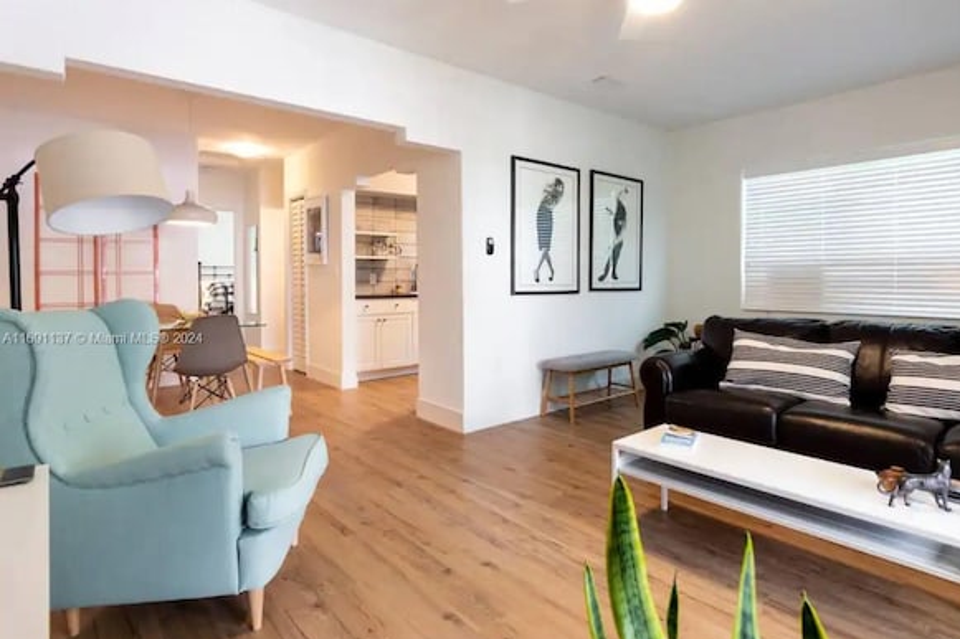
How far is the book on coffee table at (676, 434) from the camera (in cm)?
252.7
